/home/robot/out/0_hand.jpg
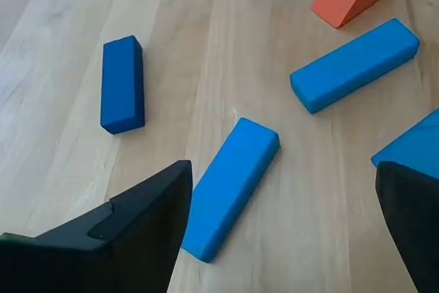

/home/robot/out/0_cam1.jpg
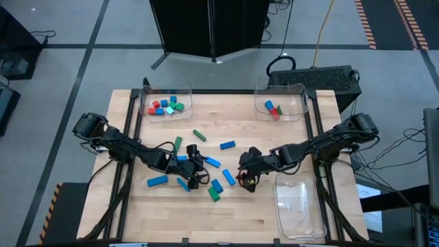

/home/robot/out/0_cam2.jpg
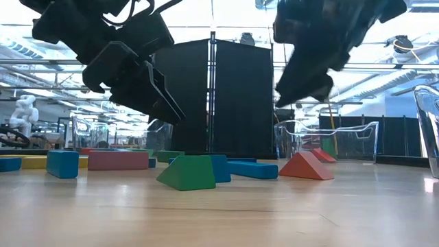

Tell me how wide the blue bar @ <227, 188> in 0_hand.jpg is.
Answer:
Approx. 0.028 metres
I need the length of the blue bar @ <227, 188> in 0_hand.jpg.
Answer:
Approx. 0.075 metres
